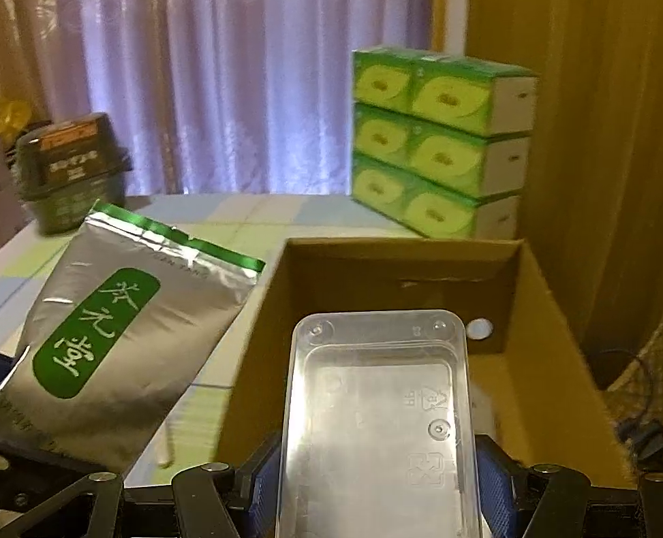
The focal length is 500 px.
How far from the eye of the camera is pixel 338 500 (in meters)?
0.113

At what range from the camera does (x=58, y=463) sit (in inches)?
5.06

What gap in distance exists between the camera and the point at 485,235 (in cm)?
63.9

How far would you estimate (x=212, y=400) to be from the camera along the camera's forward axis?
0.456m

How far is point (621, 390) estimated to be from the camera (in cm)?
84.9

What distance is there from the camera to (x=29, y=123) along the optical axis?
154.3 cm

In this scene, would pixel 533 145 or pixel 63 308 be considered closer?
pixel 63 308

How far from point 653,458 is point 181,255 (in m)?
0.776

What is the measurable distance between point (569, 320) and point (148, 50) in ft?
4.803

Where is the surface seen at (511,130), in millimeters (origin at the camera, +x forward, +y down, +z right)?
(582, -173, 214)

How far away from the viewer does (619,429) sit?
641 mm

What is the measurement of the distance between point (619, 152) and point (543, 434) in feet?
1.951

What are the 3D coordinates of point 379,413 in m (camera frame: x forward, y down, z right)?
(0.128, 0.037, 0.012)

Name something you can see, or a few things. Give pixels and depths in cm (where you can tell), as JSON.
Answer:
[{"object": "clear plastic tub", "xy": [377, 445]}, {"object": "open cardboard box", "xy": [559, 329], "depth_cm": 32.3}]

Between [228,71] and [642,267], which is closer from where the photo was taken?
[642,267]

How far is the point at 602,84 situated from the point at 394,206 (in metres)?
0.388

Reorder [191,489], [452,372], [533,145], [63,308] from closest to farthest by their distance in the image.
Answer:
[191,489] → [452,372] → [63,308] → [533,145]

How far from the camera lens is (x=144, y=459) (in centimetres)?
39.3
